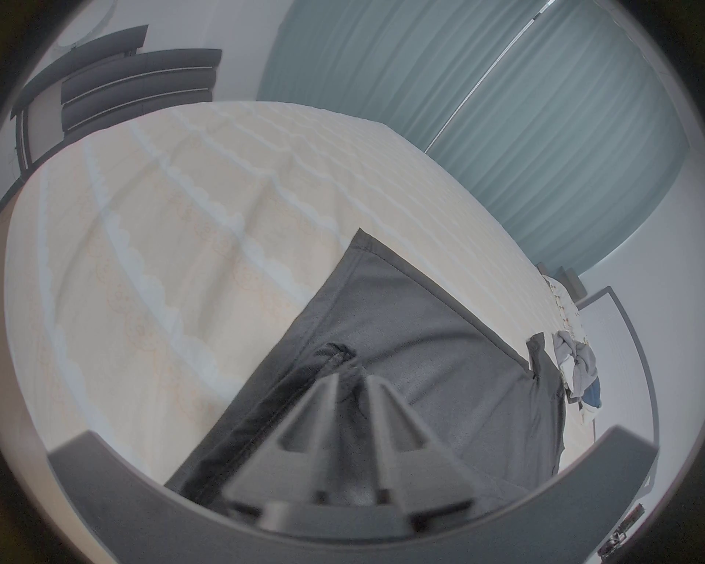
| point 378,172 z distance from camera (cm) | 34 |
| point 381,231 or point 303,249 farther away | point 381,231 |
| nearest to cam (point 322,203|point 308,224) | point 308,224 |
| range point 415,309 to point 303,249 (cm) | 12 |
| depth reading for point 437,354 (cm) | 16 |
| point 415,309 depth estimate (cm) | 17 |
